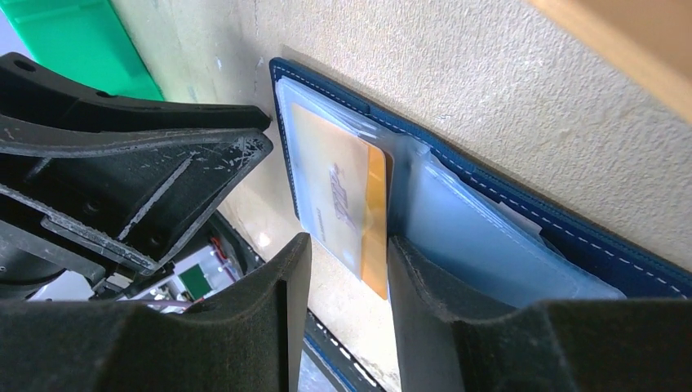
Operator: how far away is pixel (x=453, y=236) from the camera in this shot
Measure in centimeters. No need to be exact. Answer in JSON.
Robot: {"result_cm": 11}
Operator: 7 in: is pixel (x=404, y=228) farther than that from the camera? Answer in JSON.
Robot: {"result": false}
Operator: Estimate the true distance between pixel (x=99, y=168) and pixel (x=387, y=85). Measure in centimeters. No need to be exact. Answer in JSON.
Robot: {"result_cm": 13}
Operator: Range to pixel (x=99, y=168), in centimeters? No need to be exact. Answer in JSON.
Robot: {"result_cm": 15}
